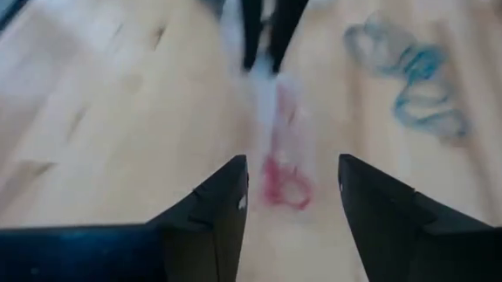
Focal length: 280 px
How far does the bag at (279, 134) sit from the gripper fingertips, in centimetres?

16.5

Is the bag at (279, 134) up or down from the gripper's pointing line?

down

